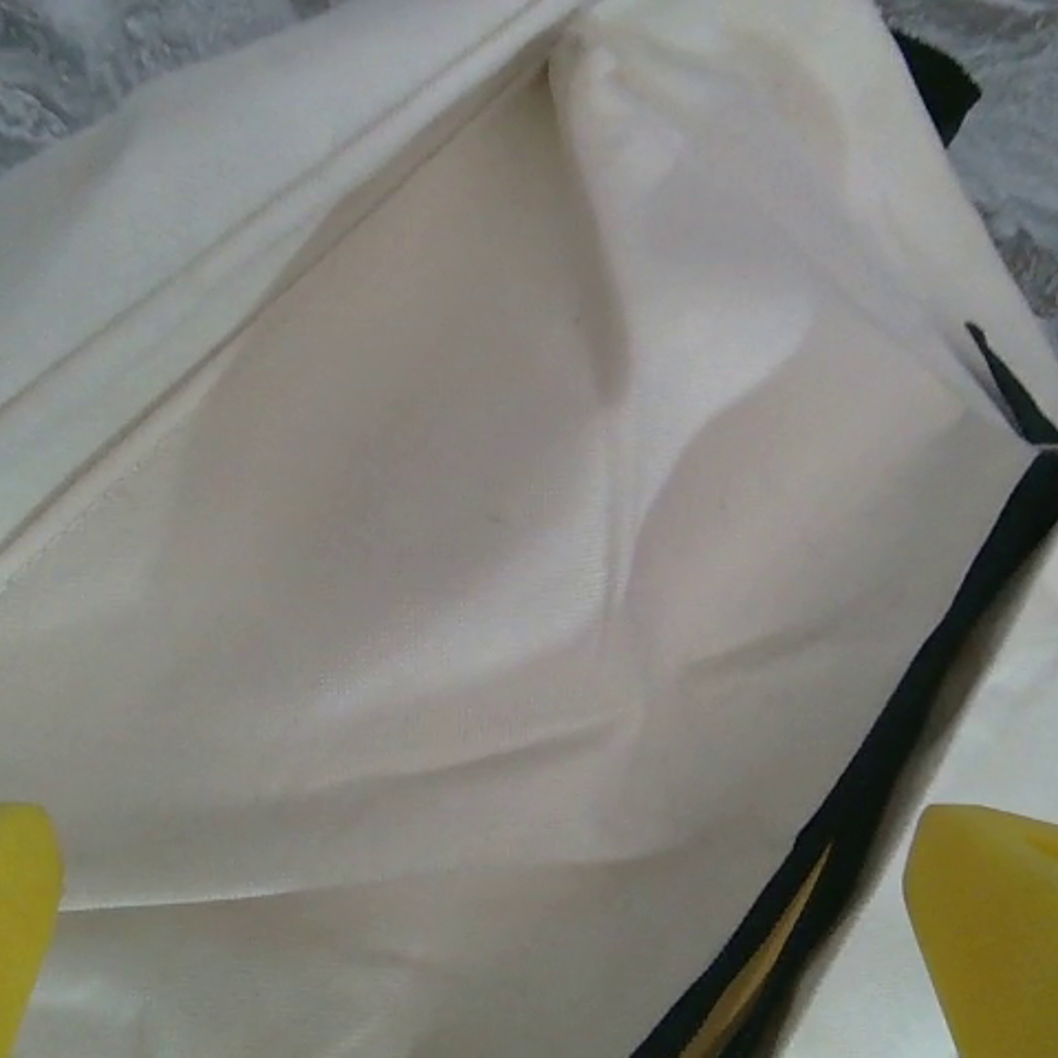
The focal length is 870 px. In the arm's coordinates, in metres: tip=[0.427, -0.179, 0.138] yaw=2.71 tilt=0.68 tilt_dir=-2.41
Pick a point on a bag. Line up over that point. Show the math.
Bag: pixel (446, 483)
Where the gripper would land: (351, 773)
Error right in the image: about 0.020 m
Error up in the image: about 0.061 m
Image right, in the arm's axes = (cos(yaw), sin(yaw)) = (cos(2.71), sin(2.71)) = (-0.908, 0.418)
Image up, in the arm's axes = (-sin(yaw), cos(yaw)) = (-0.418, -0.908)
Move = error right * image right + error up * image up = 0.020 * (-0.908, 0.418) + 0.061 * (-0.418, -0.908) = (-0.044, -0.047) m
New position = tip + move = (0.427, -0.179) + (-0.044, -0.047) = (0.383, -0.226) m
Length of the move = sqrt((-0.044)^2 + (-0.047)^2) = 0.064 m
Lined up before the move (within 0.02 m)? 0.064 >= 0.02, so no
